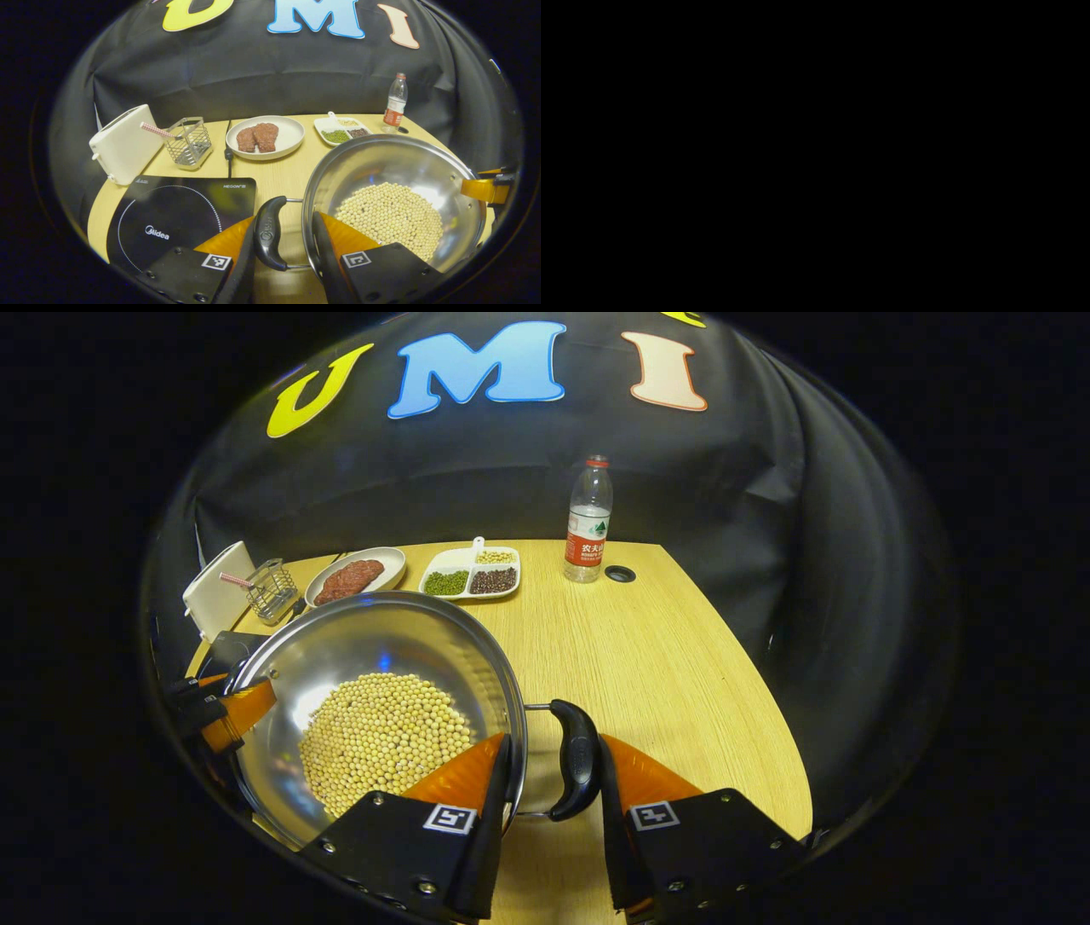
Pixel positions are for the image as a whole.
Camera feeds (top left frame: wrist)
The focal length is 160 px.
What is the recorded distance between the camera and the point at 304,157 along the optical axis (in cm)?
37.3

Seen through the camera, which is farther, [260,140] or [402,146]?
[260,140]

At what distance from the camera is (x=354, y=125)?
0.466m

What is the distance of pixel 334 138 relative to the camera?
0.406 metres

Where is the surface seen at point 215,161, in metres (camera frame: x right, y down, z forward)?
(-0.145, 0.027, 0.395)

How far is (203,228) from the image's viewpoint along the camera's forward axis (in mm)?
161

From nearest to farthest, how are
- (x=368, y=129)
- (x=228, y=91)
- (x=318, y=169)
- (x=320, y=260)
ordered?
(x=320, y=260) → (x=318, y=169) → (x=368, y=129) → (x=228, y=91)

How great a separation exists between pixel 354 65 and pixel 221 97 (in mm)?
525

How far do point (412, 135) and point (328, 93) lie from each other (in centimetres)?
38.0

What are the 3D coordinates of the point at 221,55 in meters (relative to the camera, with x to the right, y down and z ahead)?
(-0.181, -0.379, 0.431)

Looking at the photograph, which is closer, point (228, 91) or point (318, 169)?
point (318, 169)

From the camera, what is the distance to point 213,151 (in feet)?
1.424

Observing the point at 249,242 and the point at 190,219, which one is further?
the point at 190,219

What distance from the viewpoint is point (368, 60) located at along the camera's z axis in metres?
0.425

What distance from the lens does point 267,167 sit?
356 millimetres

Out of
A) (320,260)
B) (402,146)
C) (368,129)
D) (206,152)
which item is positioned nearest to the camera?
(320,260)

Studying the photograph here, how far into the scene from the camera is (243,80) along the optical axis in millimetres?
500

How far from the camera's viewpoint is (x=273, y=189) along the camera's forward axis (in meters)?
0.299

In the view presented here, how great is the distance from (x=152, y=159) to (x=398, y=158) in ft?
2.063

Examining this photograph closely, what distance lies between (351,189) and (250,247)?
0.176 metres

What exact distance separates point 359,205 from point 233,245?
17.9cm

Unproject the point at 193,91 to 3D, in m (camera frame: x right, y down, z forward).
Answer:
(-0.298, -0.259, 0.507)

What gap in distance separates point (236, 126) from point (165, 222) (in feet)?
1.250
